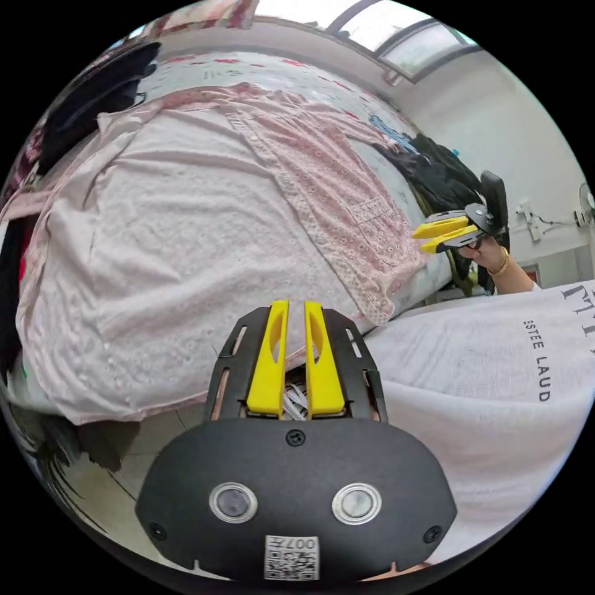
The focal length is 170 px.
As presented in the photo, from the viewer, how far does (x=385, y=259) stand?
380 millimetres

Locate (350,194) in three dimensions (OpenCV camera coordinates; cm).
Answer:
(12.4, -27.2, 37.7)

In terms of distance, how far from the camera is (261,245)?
0.927 feet

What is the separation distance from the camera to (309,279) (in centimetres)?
30.3

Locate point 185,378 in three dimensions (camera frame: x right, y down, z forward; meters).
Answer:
(-0.167, 0.107, 0.206)

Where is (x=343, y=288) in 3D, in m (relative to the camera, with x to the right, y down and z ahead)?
(0.081, -0.029, 0.329)

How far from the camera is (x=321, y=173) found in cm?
35.6

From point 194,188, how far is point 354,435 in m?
0.387

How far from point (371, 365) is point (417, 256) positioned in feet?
1.684

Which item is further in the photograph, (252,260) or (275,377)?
(252,260)

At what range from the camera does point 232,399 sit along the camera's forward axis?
6.1 centimetres

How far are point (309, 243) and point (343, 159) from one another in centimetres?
33.0

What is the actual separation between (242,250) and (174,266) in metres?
0.112

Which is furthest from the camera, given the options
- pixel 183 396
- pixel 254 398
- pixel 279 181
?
pixel 279 181

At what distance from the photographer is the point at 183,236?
0.233m

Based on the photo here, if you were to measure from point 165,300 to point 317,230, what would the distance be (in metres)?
0.294

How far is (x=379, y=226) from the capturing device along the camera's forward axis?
1.307ft

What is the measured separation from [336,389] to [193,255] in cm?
27.2

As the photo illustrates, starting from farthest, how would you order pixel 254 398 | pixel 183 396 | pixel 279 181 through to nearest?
pixel 279 181, pixel 183 396, pixel 254 398

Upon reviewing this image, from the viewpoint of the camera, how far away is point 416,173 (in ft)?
1.818

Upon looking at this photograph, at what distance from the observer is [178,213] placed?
0.758 ft

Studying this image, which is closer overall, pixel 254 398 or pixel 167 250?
pixel 254 398

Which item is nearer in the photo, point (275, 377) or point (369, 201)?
point (275, 377)
